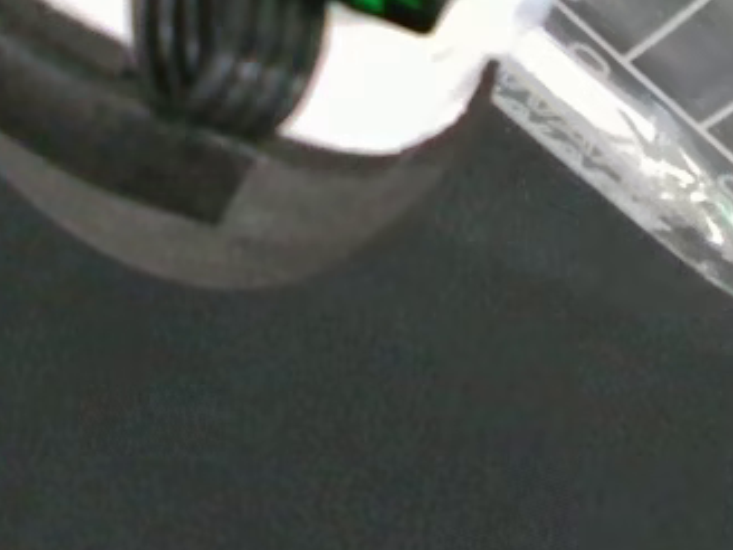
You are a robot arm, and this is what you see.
Quick one: depth of the surface at 3,466?
Options: 9 inches | 5 inches
Answer:
9 inches
How far away from the viewer does the surface at 401,490 sit?
Options: 5 inches | 10 inches
Answer:
10 inches
Please compute the straight-line distance between the surface at 474,193 and the surface at 3,466.
Options: 9 inches | 2 inches | 1 inch | 4 inches
Answer:
4 inches
Find the depth of the surface at 445,273.
Options: 7 inches | 11 inches
Answer:
11 inches
How distant is the surface at 445,273 from the surface at 401,490?
Options: 2 inches | 3 inches
Answer:
2 inches
depth from camera for the surface at 48,408
Options: 10 inches | 19 inches
Answer:
10 inches
how far away is the surface at 378,356 from the camera in this shot
Options: 26 inches | 11 inches | 17 inches
Answer:
11 inches
What's the distance to the surface at 474,193 from the camera position?
Options: 11 inches | 6 inches | 2 inches | 3 inches
Answer:
11 inches
